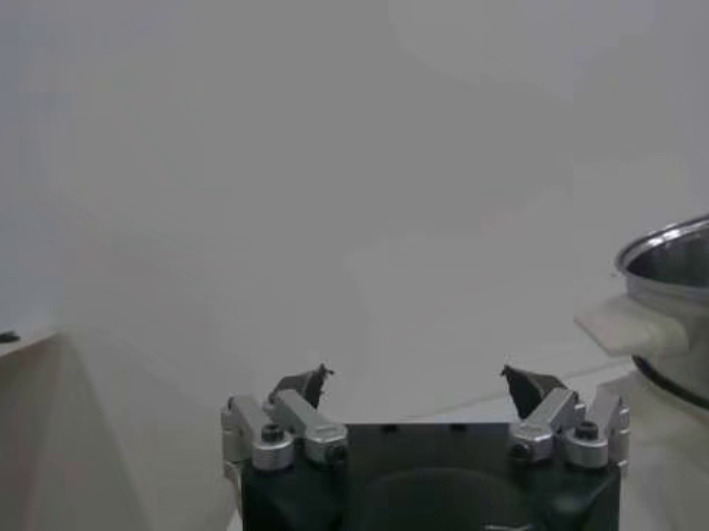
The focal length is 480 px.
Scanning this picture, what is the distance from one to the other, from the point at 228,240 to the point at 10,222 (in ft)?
0.972

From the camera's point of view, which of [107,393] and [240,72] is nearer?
[240,72]

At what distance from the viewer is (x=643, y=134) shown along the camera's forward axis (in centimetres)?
59.9

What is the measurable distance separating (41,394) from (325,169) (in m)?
0.533

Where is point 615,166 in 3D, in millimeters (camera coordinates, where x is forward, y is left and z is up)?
(610, -351, 132)

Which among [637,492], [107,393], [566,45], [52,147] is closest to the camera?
[637,492]

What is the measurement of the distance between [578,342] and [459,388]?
18.4 cm

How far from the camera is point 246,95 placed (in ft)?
2.047

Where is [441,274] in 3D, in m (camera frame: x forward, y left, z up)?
(0.654, -0.121, -0.013)

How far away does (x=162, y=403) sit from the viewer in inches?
28.23

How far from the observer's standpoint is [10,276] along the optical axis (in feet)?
2.268

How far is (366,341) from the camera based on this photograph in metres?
0.680

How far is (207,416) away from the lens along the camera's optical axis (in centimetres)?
71.8

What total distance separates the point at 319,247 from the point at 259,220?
0.293 feet

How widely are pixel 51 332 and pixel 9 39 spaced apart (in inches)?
15.13

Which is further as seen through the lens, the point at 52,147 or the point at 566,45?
the point at 52,147

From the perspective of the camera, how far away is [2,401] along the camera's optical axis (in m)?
0.732

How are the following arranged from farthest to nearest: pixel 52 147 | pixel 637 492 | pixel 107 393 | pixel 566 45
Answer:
pixel 107 393
pixel 52 147
pixel 566 45
pixel 637 492

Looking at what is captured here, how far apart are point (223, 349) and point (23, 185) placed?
13.46 inches

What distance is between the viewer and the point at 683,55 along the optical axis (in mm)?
576

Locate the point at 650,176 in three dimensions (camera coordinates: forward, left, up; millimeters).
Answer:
(609, -399, 120)

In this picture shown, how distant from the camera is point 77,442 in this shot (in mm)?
739

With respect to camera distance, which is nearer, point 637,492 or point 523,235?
point 637,492
